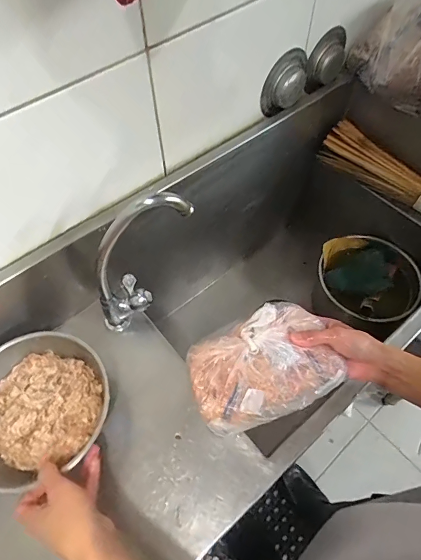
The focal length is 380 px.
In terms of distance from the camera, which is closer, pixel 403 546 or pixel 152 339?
pixel 403 546

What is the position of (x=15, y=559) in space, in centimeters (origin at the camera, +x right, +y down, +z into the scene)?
(-23.1, 33.3, 45.1)

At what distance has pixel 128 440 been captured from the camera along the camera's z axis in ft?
1.713

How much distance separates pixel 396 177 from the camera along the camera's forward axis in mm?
700

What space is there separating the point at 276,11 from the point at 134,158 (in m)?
0.291

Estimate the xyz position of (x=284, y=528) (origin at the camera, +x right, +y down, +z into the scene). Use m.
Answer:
(0.231, 0.782, 1.194)

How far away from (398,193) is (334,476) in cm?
100.5

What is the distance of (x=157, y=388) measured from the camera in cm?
56.4

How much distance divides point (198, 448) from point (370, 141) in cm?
62.0

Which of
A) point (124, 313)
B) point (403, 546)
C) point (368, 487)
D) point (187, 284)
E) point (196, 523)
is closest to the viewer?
point (403, 546)

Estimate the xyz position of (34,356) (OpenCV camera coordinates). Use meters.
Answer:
(-0.250, 0.109, 0.540)

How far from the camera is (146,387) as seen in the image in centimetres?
56.6

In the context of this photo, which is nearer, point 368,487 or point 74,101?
point 74,101

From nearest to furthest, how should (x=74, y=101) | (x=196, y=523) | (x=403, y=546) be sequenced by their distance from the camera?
1. (x=403, y=546)
2. (x=74, y=101)
3. (x=196, y=523)

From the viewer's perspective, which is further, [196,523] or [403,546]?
[196,523]

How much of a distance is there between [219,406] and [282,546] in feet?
3.229

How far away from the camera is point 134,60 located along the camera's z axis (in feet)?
1.371

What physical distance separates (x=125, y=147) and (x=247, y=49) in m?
0.308

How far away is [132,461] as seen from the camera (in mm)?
507

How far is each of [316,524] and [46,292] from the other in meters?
1.084

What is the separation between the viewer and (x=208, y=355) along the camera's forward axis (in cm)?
50.5

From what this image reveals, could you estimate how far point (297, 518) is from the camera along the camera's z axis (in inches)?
47.20

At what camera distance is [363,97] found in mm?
677
